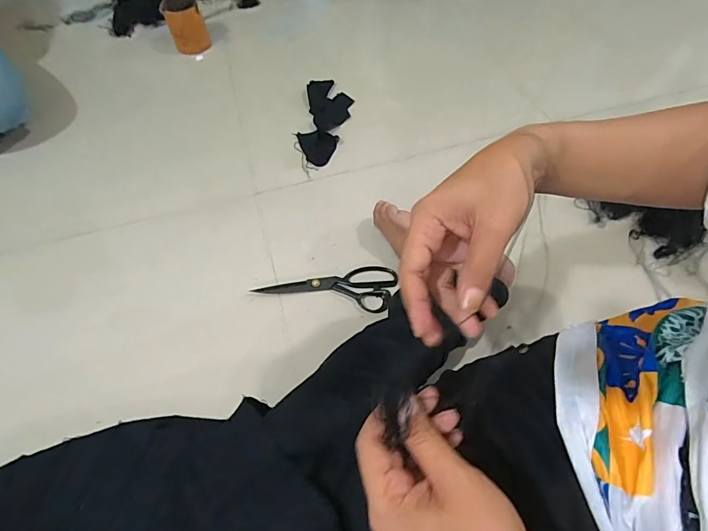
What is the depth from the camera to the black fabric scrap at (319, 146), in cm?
79.8
